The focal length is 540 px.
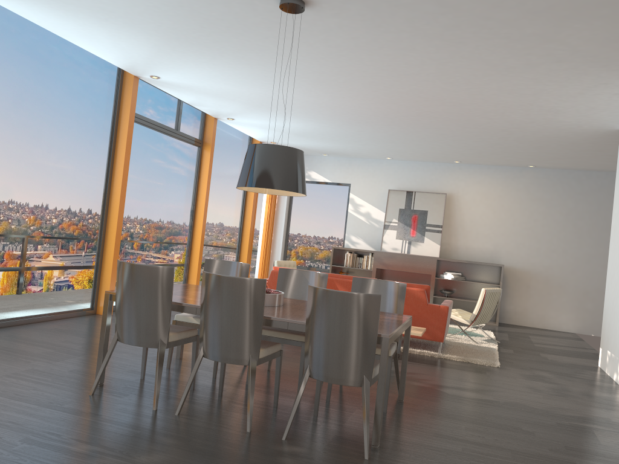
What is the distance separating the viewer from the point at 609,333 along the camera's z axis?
6.67m

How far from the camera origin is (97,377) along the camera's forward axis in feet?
12.5

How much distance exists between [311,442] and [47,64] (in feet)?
16.3

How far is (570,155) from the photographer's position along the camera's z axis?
914cm

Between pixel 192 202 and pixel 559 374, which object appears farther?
pixel 192 202

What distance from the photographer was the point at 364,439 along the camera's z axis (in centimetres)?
320

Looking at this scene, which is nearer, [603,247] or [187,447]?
[187,447]

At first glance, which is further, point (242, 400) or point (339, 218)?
point (339, 218)

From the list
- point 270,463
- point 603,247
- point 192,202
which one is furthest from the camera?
point 603,247

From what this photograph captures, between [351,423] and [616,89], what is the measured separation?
4.43 metres

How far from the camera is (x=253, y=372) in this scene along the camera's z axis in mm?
3521

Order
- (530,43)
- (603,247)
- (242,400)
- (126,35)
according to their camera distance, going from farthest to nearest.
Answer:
(603,247) > (126,35) > (530,43) > (242,400)

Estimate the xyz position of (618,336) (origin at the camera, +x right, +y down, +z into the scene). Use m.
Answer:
(3.59, 1.28, 6.24)

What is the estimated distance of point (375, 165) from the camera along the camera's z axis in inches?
459

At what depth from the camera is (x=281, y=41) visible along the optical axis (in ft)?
17.1

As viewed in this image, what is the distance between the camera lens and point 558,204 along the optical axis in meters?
10.5

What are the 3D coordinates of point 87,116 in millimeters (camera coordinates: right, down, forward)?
(-2709, -1347, 6537)

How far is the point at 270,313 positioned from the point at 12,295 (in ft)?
11.5

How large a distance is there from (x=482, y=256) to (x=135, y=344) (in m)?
8.57

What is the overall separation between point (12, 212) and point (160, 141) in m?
2.79

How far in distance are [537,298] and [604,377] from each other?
433 centimetres

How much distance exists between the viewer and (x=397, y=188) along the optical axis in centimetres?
1150

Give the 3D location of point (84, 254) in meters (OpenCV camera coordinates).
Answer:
(-2.82, 0.34, 6.72)
